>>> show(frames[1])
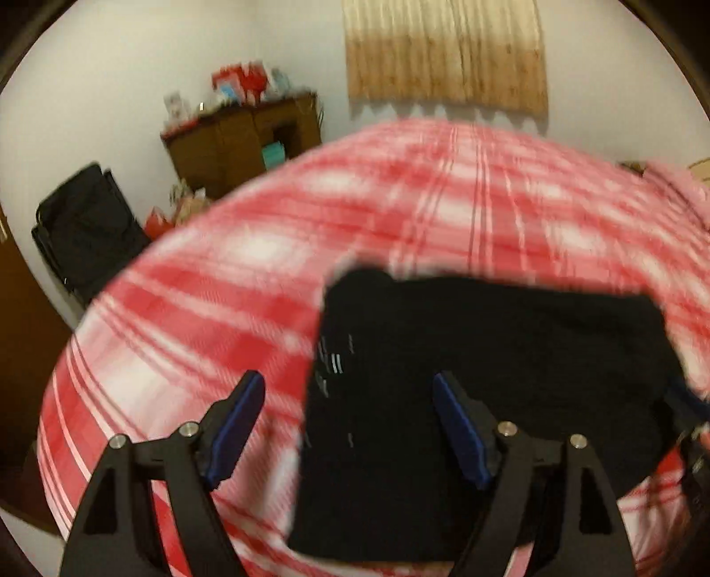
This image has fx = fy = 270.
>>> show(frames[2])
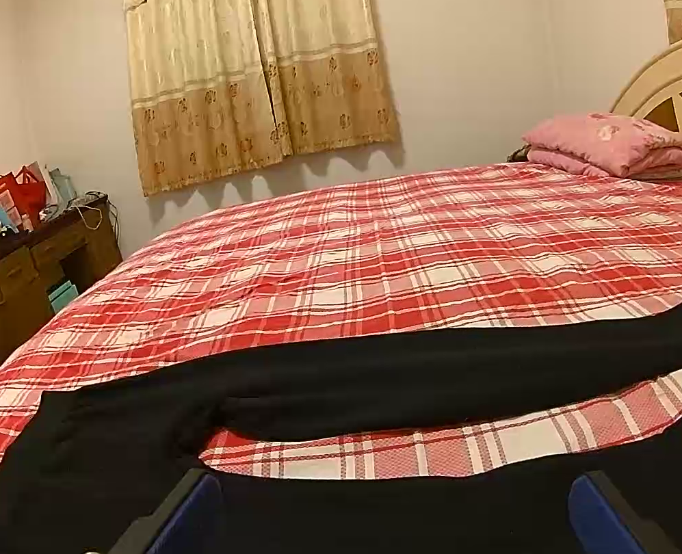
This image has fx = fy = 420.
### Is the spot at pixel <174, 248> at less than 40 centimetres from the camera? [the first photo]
Yes.

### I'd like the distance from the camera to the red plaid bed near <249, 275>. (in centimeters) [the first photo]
Seen from the camera, the red plaid bed near <249, 275> lies at a depth of 20.0 centimetres.

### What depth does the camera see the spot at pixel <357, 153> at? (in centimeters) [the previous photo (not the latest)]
In camera coordinates, the spot at pixel <357, 153> has a depth of 42.6 centimetres.

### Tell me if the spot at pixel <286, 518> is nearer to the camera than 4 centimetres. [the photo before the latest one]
No.

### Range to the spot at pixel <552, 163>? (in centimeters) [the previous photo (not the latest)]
Along the camera's viewing axis, the spot at pixel <552, 163> is 45.0 centimetres out.

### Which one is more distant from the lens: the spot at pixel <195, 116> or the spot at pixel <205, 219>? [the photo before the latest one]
As for the spot at pixel <195, 116> and the spot at pixel <205, 219>, the farther away is the spot at pixel <195, 116>.

